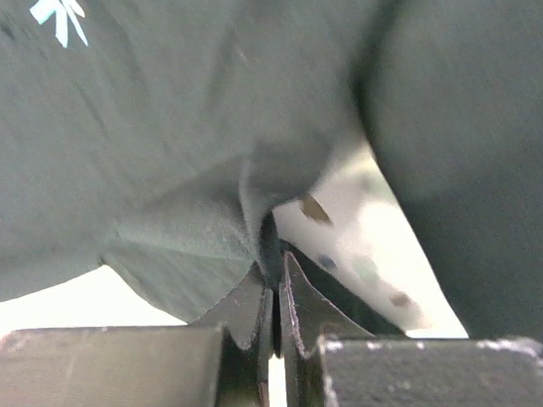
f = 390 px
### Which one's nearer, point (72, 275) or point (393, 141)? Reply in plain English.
Point (393, 141) sits closer.

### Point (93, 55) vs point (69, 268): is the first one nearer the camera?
Yes

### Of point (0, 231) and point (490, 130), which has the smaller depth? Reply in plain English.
Point (490, 130), it seems.

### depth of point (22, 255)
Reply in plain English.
The depth is 31.2cm.

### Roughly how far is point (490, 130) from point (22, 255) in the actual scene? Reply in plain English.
approx 33.5cm

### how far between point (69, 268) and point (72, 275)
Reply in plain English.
Somewhere around 0.9cm.

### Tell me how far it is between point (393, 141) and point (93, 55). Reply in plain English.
Looks like 16.5cm.

